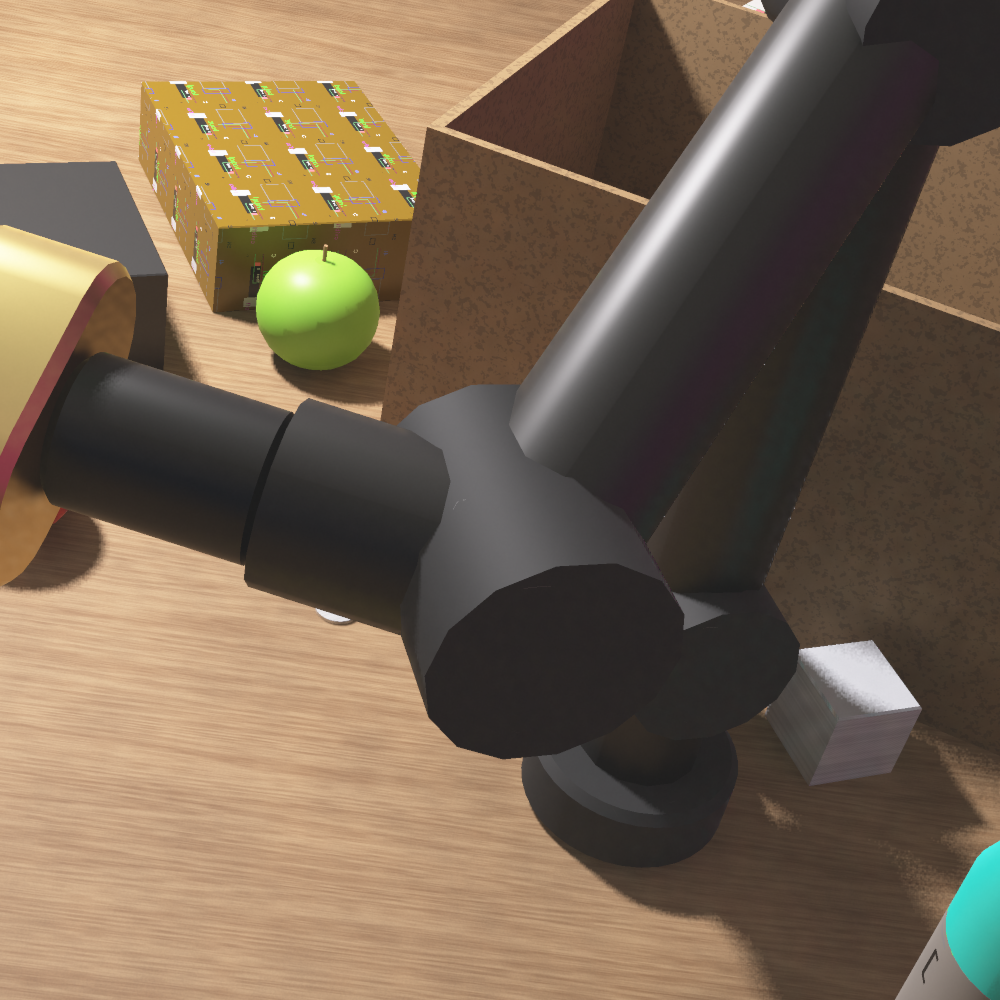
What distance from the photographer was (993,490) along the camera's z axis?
0.70 metres

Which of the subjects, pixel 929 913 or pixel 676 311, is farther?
pixel 929 913

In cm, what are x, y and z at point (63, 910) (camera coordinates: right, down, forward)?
(-17.3, 16.3, 60.6)

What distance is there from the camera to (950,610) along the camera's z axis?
740 mm

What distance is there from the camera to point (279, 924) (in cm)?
61.9

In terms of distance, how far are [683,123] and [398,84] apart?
1.277 ft

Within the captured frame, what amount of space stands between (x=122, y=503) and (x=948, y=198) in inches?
26.38

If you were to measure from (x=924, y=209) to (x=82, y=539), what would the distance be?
0.54 metres

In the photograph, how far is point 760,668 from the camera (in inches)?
24.26

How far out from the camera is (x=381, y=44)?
53.27 inches

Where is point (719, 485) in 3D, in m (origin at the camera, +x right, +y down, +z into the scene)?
(0.082, -0.005, 0.568)

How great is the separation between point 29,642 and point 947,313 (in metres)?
0.44

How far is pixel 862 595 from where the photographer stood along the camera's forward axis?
756mm

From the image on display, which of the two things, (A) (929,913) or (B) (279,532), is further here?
(A) (929,913)

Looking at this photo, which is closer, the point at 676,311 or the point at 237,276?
the point at 676,311

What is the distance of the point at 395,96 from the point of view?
1.27 meters

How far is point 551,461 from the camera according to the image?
0.41 meters
